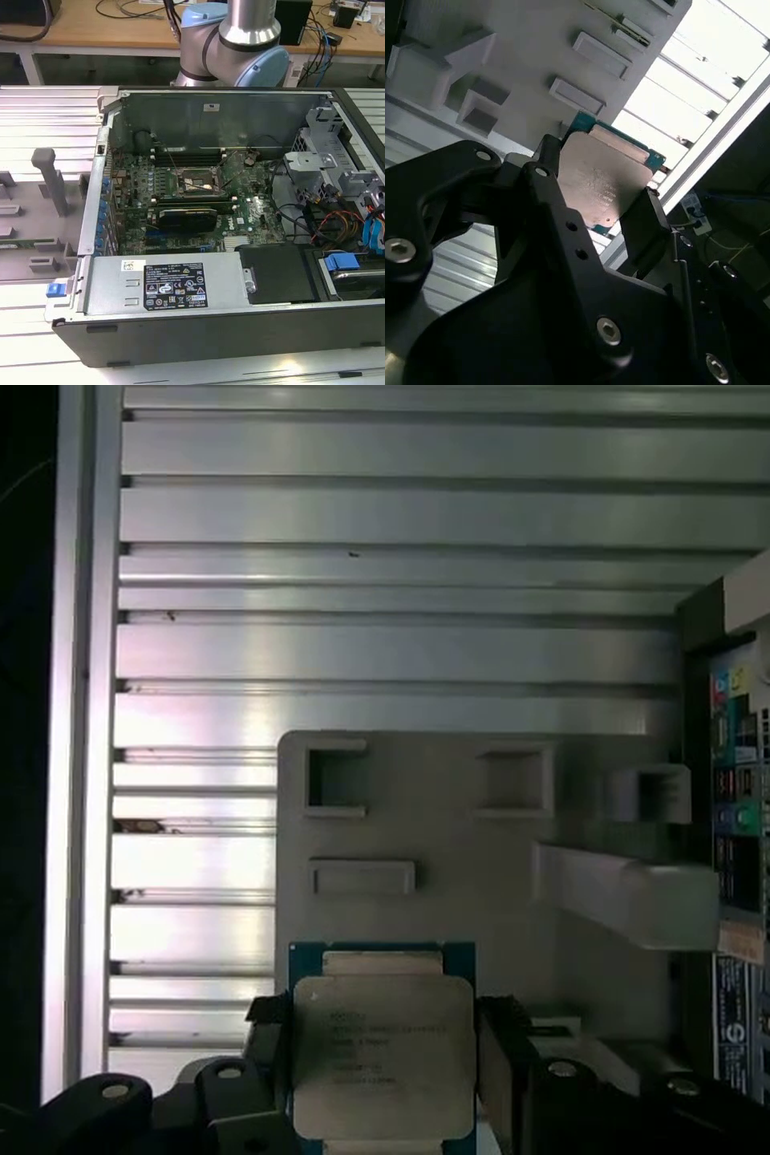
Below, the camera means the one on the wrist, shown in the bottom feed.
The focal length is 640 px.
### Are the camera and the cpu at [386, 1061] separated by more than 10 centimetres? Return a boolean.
True

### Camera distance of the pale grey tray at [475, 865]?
Around 35.2 centimetres

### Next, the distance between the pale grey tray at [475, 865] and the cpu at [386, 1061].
Around 21.7 centimetres

